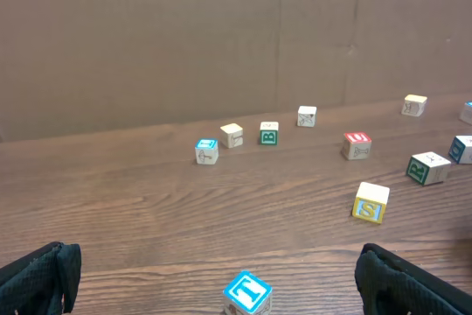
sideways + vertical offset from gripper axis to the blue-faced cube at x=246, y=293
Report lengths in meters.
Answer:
right: 0.033 meters; down: 0.126 meters
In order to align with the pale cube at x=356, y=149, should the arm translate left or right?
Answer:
right
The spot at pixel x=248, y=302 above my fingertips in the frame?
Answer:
no
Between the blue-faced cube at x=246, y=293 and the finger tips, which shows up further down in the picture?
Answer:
the blue-faced cube at x=246, y=293
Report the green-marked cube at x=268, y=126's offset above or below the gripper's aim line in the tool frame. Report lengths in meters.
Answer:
down: 0.096 meters
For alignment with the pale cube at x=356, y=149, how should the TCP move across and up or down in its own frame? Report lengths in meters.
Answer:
right: 0.224 meters; down: 0.102 meters
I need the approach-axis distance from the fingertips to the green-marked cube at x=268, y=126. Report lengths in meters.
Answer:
approximately 0.397 meters
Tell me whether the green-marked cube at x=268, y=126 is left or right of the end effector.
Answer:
right
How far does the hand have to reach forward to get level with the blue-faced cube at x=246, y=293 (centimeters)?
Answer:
approximately 8.6 centimeters
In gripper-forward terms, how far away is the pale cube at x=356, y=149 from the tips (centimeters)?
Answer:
approximately 31.6 centimeters
